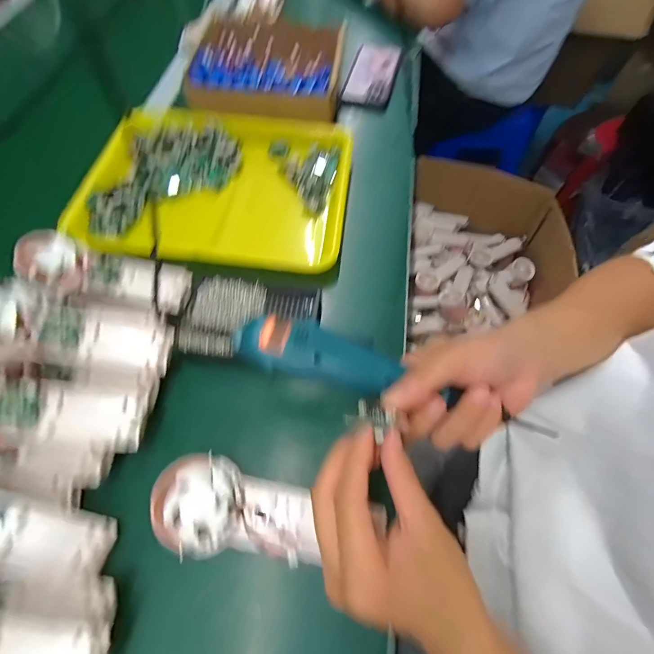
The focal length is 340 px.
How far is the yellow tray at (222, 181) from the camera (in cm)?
45.3
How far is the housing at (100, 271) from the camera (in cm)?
36.9
